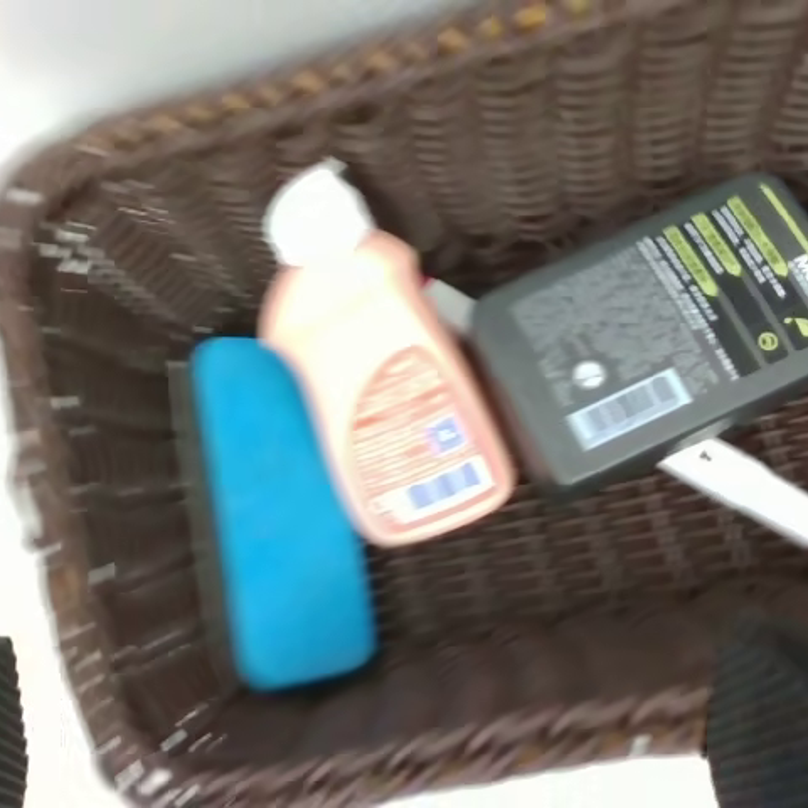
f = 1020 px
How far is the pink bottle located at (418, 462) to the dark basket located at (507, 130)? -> 10.2 cm
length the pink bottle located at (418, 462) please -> 11.1 cm
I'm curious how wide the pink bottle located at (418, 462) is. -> 4.5 cm
